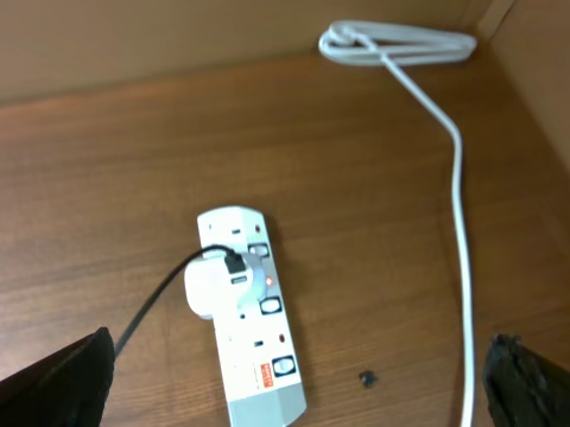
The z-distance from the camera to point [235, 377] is 32.8cm.
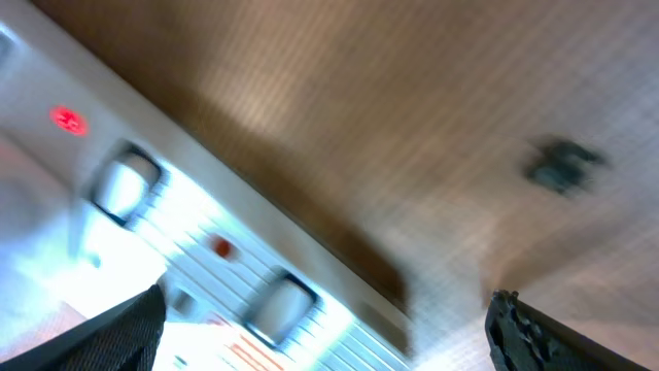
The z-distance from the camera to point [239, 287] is 9.1cm.
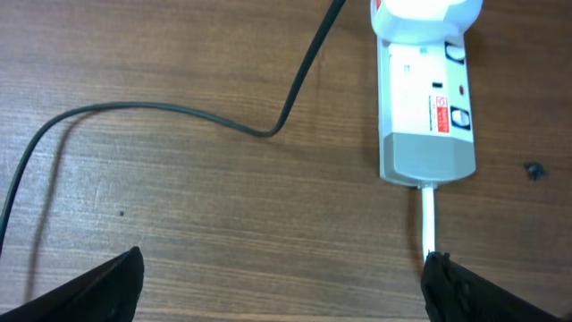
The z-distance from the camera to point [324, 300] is 19.4cm.
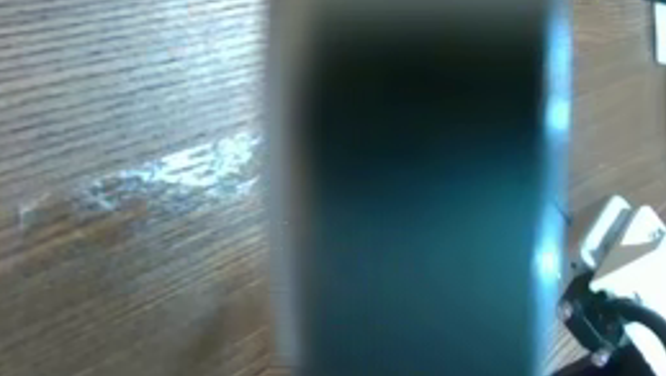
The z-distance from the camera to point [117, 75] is 21.5cm.
